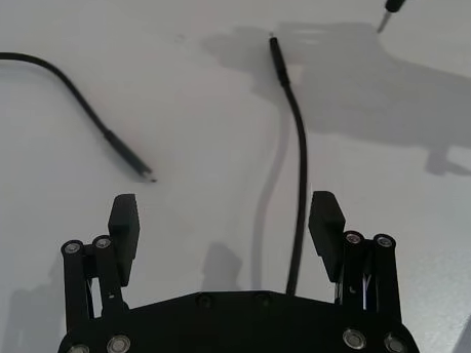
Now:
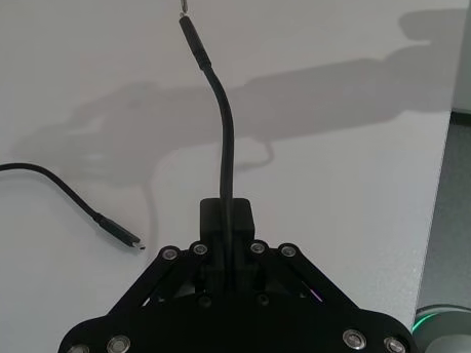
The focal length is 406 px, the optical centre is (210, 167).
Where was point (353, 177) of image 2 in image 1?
[414, 201]
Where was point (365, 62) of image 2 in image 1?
[460, 74]
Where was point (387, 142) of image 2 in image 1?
[462, 173]
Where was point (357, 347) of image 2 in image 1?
on the gripper
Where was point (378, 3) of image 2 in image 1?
out of view
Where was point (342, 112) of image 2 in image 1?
[420, 123]
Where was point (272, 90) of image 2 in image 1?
[348, 74]
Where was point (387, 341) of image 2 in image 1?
on the gripper
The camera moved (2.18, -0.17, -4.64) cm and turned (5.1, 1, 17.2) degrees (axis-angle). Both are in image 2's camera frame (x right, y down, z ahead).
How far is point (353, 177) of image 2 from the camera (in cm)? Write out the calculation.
Match in image 1: (414, 201)
Lens distortion: small
With the camera's turn undone = (414, 201) rotated by (-5.1, -1, -17.2) degrees = (413, 176)
Disparity in x = 413 - 353 = 60 px
Pixels from centre = 413 - 210 = 203 px
Depth = (focal length * move right - pixels from centre * move ahead) / disparity = (406 * 2.18 - 203 * (-4.64)) / 60 = (885.08 - (-941.92)) / 60 = 1827 / 60 = 30.4 cm
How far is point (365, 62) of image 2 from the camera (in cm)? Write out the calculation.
Match in image 1: (460, 74)
Lens distortion: small
With the camera's turn undone = (460, 74) rotated by (-5.1, -1, -17.2) degrees = (413, 46)
Disparity in x = 413 - 365 = 48 px
Pixels from centre = 413 - 210 = 203 px
Depth = (focal length * move right - pixels from centre * move ahead) / disparity = (406 * 2.18 - 203 * (-4.64)) / 48 = (885.08 - (-941.92)) / 48 = 1827 / 48 = 38.1 cm
